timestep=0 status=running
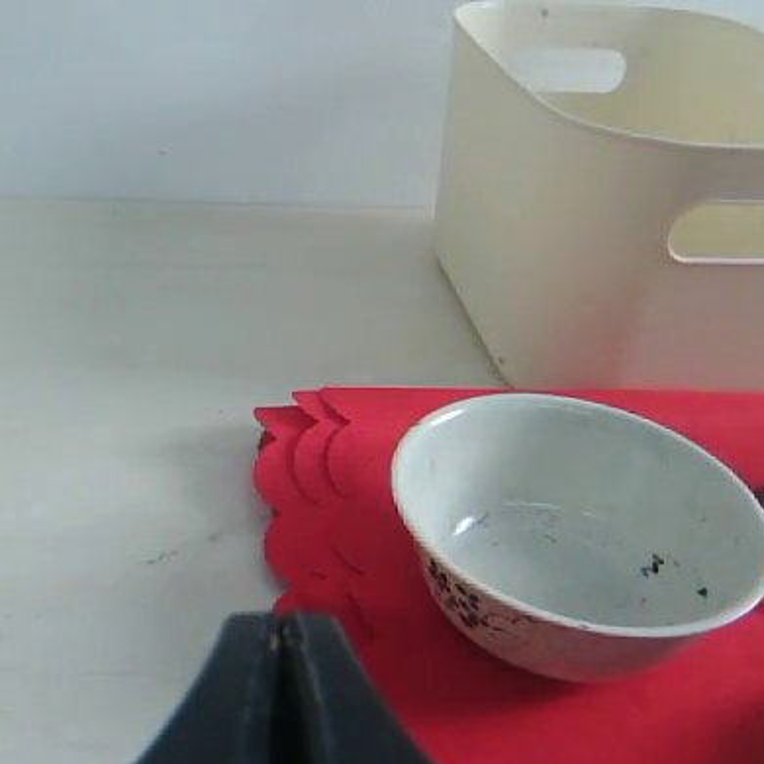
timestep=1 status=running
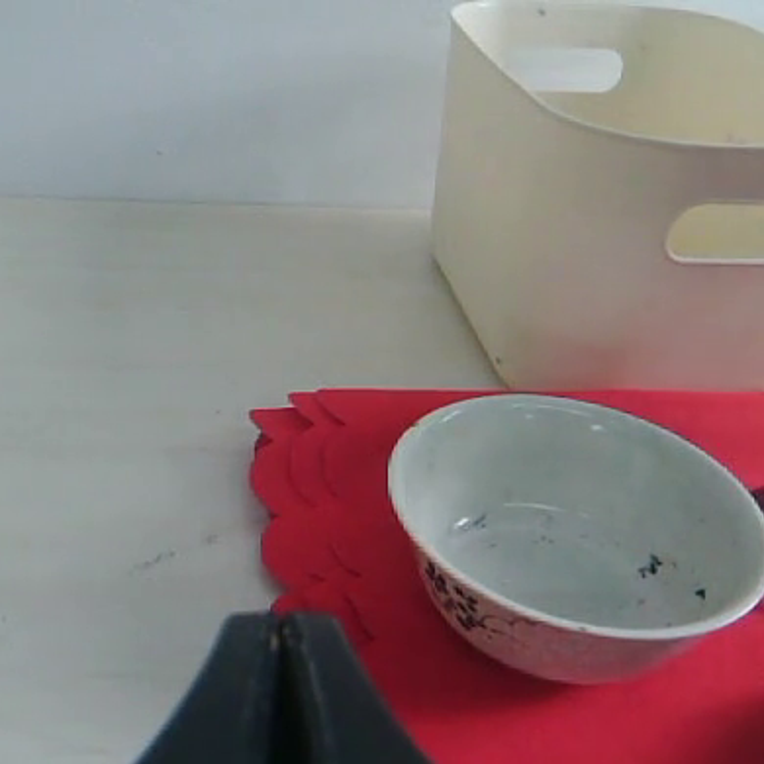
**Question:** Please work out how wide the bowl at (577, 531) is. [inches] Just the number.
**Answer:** 4.4

